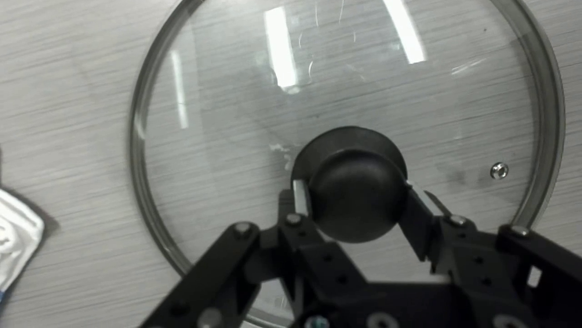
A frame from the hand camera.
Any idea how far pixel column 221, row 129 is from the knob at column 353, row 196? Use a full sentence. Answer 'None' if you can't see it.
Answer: The actual distance between pixel column 221, row 129 and the knob at column 353, row 196 is close to 95 millimeters.
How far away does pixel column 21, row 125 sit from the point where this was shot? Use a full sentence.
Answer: In camera coordinates, pixel column 21, row 125 has a depth of 202 millimeters.
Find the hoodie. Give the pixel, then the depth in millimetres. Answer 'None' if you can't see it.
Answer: None
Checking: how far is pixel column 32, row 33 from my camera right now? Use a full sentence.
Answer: Pixel column 32, row 33 has a depth from the camera of 187 millimeters.
